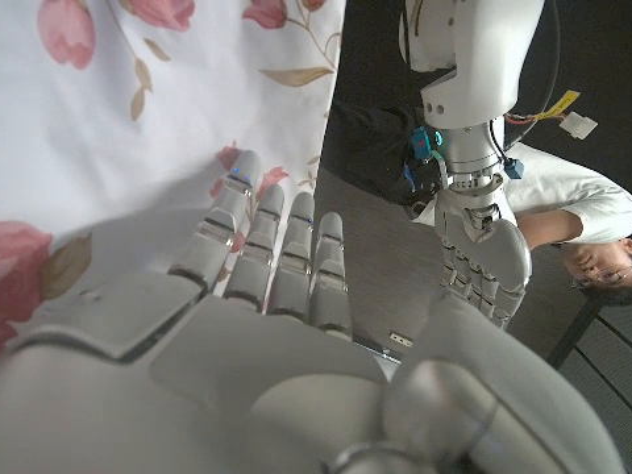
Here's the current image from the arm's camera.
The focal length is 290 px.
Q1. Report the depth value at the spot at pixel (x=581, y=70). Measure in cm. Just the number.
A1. 138.0

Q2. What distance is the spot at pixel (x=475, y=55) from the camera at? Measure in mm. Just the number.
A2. 212

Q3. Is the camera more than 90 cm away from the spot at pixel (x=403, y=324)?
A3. Yes.

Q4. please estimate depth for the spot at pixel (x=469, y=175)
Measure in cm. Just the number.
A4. 27.9

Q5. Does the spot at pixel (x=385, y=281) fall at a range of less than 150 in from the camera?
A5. Yes.

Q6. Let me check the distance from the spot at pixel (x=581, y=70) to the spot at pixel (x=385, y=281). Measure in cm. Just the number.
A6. 129.5

